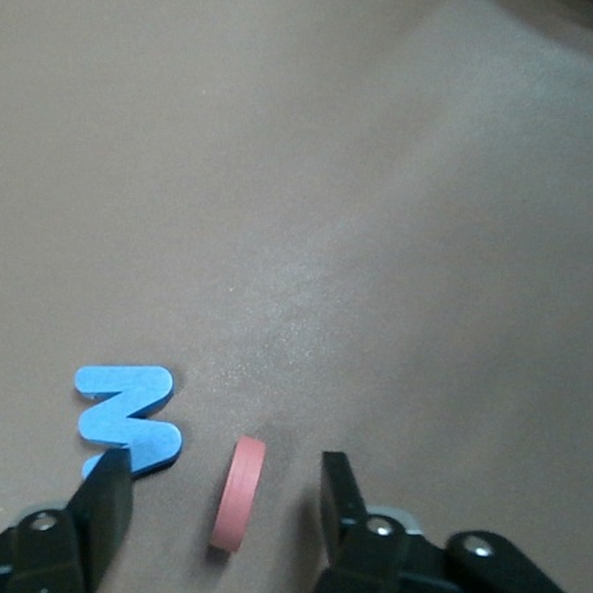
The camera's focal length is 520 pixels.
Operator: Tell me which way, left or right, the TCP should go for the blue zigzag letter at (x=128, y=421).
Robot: I'm going with left.
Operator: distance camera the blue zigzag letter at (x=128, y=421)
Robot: It's 163 millimeters away.
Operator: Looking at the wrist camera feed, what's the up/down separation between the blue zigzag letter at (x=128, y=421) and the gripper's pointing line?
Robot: 23 millimeters up relative to the gripper axis.
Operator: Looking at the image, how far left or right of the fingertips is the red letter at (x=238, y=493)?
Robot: My estimate is 5 millimeters to the right.
